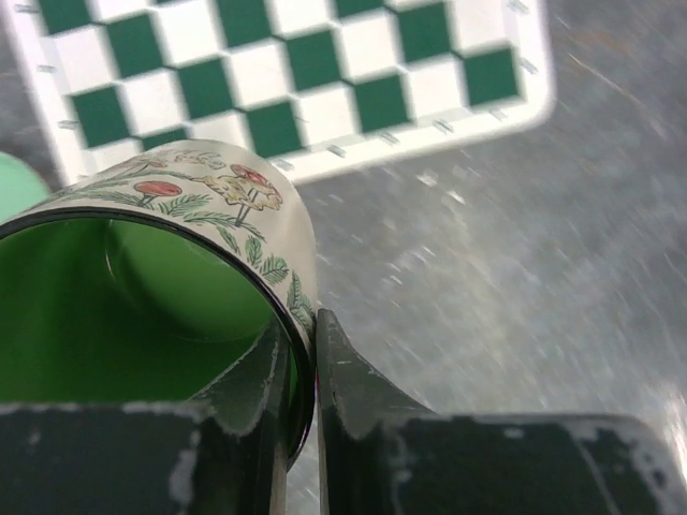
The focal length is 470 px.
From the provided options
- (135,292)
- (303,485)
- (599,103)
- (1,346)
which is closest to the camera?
(303,485)

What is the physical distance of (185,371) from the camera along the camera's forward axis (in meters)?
0.183

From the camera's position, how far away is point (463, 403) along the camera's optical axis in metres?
0.375

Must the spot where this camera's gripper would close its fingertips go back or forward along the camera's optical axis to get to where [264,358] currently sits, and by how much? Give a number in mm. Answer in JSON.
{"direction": "back", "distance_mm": 52}

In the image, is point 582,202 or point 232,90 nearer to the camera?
point 232,90

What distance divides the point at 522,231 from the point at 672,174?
110 millimetres

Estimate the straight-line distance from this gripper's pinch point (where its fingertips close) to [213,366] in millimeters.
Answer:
62

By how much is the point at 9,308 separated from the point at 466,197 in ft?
0.921

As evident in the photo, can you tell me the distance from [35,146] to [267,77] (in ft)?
0.546

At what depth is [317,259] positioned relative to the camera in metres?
0.337

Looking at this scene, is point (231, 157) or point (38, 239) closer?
point (38, 239)

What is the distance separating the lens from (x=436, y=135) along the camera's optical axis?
1.055ft

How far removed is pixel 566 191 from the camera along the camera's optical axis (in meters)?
0.338

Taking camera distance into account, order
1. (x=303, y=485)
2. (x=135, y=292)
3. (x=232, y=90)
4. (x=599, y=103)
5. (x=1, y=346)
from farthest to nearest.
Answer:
(x=599, y=103)
(x=232, y=90)
(x=135, y=292)
(x=1, y=346)
(x=303, y=485)

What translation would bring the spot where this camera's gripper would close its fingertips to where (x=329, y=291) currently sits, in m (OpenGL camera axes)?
(0.002, -0.006, -0.195)

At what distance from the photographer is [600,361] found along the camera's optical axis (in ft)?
1.227

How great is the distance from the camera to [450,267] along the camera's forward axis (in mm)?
346

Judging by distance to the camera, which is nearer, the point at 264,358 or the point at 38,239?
the point at 264,358

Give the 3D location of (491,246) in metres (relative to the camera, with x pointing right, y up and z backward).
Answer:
(0.106, 0.008, -0.344)

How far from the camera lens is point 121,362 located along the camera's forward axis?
172 millimetres

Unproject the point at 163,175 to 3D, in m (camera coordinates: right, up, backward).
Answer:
(-0.051, 0.023, -0.127)

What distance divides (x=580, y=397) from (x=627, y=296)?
0.288 ft

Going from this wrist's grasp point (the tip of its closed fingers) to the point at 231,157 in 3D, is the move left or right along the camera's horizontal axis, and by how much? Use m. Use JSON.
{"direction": "left", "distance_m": 0.028}

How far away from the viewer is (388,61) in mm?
307

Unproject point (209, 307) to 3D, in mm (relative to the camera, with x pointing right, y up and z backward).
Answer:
(-58, -21, -196)

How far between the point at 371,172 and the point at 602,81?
0.164 meters

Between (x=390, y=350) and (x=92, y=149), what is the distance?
259 mm
